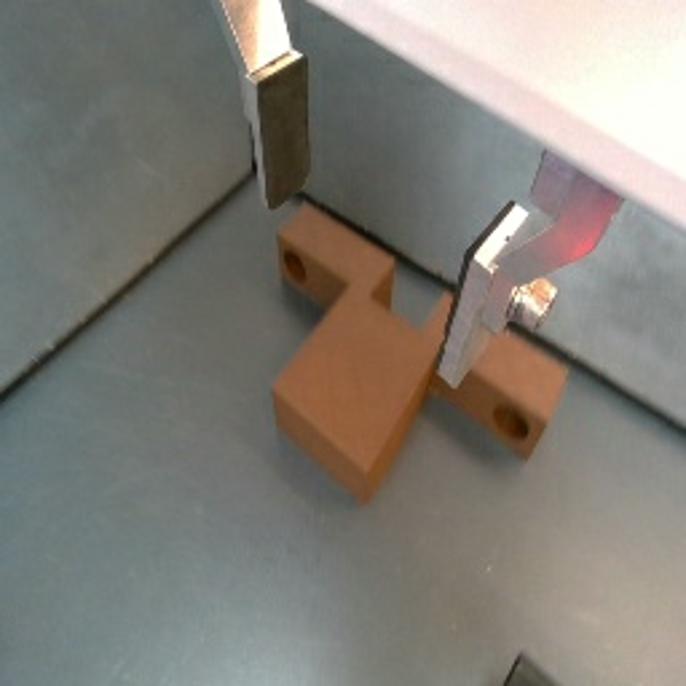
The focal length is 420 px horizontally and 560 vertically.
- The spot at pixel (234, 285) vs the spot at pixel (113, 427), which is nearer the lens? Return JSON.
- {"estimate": "spot at pixel (113, 427)"}
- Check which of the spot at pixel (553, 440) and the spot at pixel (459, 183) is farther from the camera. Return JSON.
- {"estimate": "spot at pixel (459, 183)"}
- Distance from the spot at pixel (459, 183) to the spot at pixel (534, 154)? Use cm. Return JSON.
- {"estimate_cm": 4.7}
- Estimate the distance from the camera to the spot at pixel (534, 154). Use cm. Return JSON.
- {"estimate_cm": 26.1}
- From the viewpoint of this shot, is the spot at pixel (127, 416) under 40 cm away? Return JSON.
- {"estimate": true}
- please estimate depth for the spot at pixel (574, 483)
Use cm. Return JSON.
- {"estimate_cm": 22.1}
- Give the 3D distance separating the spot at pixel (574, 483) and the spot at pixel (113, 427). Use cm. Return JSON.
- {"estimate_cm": 25.4}
